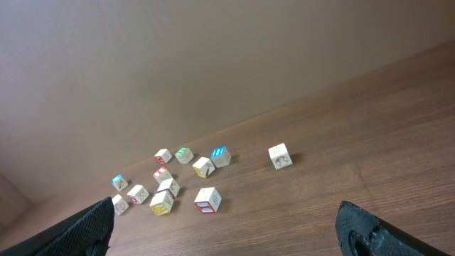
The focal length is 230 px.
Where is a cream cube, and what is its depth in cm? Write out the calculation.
Pixel: (207, 202)
Opposite edges: (202, 213), (214, 188)
Size in the image = sqrt((214 - 202)**2 + (213 - 188)**2) = 28 px
Actual size ~ 4.5 cm
Distance from the camera = focal length * actual size / size in the image = 230 * 4.5 / 28 = 37.0 cm
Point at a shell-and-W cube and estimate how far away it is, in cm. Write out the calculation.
Pixel: (202, 166)
Opposite edges: (197, 173), (211, 161)
Size in the image = sqrt((211 - 197)**2 + (173 - 161)**2) = 18 px
Actual size ~ 3.8 cm
Distance from the camera = focal length * actual size / size in the image = 230 * 3.8 / 18 = 48.6 cm
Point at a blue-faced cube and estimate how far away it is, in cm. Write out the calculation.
Pixel: (220, 156)
Opposite edges: (216, 148), (225, 166)
Size in the image = sqrt((225 - 216)**2 + (166 - 148)**2) = 20 px
Actual size ~ 4.2 cm
Distance from the camera = focal length * actual size / size in the image = 230 * 4.2 / 20 = 48.3 cm
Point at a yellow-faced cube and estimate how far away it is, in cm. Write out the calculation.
Pixel: (161, 203)
Opposite edges: (157, 193), (167, 213)
Size in the image = sqrt((167 - 157)**2 + (213 - 193)**2) = 22 px
Actual size ~ 4.2 cm
Distance from the camera = focal length * actual size / size in the image = 230 * 4.2 / 22 = 43.9 cm
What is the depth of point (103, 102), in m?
0.665
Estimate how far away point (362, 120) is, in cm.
40.4
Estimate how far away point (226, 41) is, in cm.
55.6
